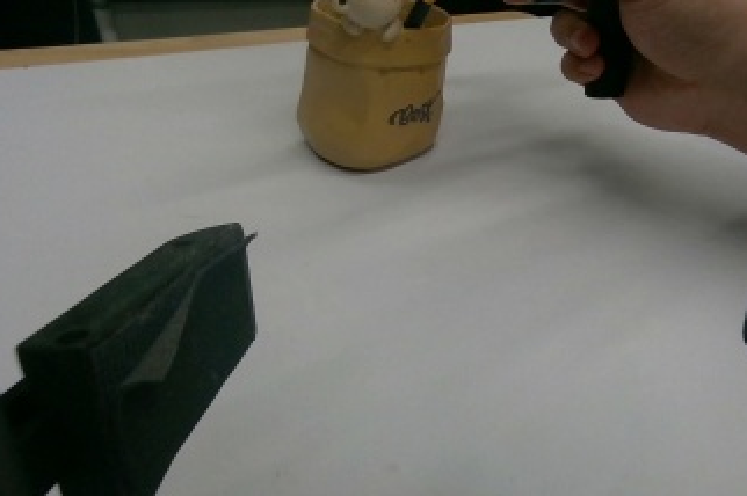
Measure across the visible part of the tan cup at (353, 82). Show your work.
True size ≈ 7.6 cm
Edges: (303, 77), (442, 93)
Size in pixels = √((442 − 303)² + (93 − 77)²) = 140 px
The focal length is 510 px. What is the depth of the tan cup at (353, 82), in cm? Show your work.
Depth = focal length × true size ÷ size in pixels = 510 × 7.6 ÷ 140 = 27.7 cm
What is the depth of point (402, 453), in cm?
15.4
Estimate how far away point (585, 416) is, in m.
0.174
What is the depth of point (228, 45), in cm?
45.9
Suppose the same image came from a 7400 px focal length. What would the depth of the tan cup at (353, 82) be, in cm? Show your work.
Depth = focal length × true size ÷ size in pixels = 7400 × 7.6 ÷ 140 = 401.7 cm
